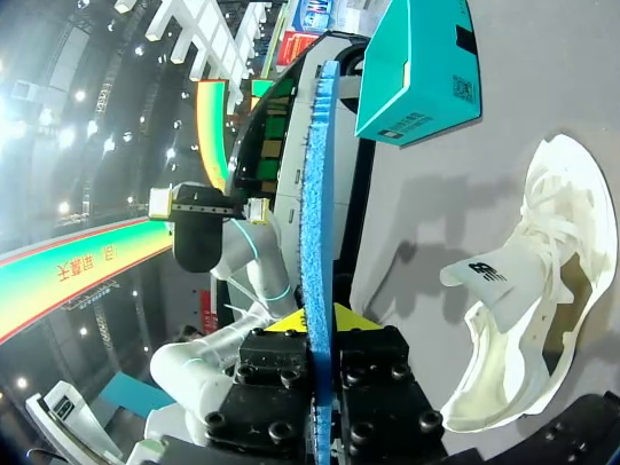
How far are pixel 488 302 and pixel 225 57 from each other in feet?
25.608

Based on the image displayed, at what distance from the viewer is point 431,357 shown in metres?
0.362

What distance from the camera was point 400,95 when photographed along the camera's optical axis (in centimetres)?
31.1

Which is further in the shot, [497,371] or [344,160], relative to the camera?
[344,160]

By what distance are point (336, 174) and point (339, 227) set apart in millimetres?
570

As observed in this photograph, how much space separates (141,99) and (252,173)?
4.636 metres

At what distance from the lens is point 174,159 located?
572.4 centimetres

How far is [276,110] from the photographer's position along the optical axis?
2412mm

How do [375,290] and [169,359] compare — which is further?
[375,290]

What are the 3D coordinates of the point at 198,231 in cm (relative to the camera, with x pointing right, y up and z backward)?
(-14.1, -0.1, -28.6)

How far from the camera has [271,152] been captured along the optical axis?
2.528 metres

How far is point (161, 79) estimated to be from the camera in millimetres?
4471

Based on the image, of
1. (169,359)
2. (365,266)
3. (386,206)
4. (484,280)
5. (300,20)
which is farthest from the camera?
(300,20)

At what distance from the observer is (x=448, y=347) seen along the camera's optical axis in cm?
32.2

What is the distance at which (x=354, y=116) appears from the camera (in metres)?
2.422

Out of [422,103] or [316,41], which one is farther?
[316,41]

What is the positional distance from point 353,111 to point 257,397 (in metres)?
2.772

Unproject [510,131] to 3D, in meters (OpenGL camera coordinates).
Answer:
(0.275, 0.136, -0.227)

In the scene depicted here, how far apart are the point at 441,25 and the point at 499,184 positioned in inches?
11.45

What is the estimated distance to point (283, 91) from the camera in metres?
2.351

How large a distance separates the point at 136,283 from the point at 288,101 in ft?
18.722

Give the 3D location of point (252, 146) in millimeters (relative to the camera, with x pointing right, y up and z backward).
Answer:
(-634, 937, -2484)

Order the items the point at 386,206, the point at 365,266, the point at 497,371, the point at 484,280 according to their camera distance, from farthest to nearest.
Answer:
the point at 365,266 → the point at 386,206 → the point at 497,371 → the point at 484,280
